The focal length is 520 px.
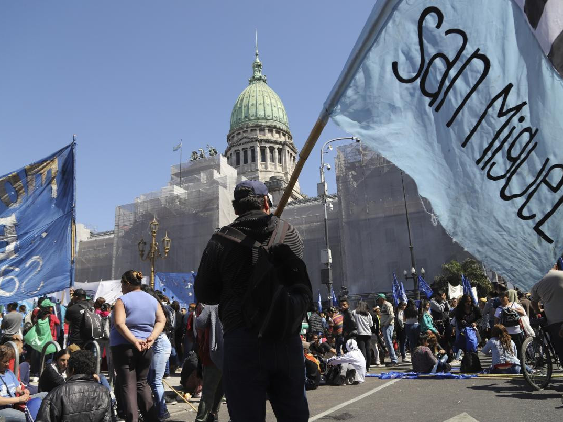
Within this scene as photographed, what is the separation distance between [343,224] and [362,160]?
4.76 metres

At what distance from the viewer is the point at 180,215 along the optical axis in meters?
43.9

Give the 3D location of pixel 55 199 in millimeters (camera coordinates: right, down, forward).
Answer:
(-3192, -166, 7343)

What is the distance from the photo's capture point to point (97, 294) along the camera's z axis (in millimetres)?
20776

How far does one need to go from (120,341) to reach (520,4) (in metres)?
4.12

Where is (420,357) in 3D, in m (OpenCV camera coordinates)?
(2.54, 2.67, 9.41)

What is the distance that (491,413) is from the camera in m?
5.35

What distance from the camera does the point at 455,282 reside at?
1169 inches

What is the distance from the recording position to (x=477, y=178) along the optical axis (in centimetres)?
275

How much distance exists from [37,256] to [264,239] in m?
5.25

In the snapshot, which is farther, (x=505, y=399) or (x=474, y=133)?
(x=505, y=399)

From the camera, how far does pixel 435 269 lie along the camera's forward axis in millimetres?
33758

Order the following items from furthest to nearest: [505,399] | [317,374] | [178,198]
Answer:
[178,198]
[317,374]
[505,399]

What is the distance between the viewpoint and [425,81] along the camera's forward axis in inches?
114

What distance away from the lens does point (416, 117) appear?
9.57 ft

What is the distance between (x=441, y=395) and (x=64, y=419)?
4.88 m

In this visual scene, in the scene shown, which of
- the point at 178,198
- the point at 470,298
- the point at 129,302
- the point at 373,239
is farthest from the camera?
the point at 178,198

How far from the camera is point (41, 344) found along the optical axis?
32.0 ft

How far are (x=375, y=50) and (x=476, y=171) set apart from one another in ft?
2.88

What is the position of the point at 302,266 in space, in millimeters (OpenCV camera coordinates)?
(109, 282, 2616)

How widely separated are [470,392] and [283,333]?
214 inches

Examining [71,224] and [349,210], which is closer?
[71,224]
